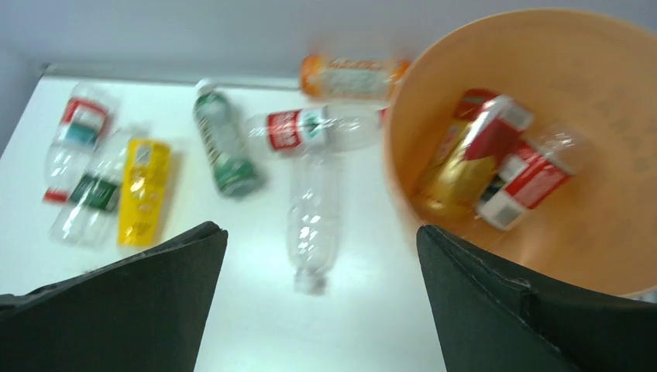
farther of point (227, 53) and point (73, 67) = Point (73, 67)
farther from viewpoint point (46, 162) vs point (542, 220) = Point (46, 162)
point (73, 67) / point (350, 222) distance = 69.9 cm
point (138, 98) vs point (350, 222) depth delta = 15.6 cm
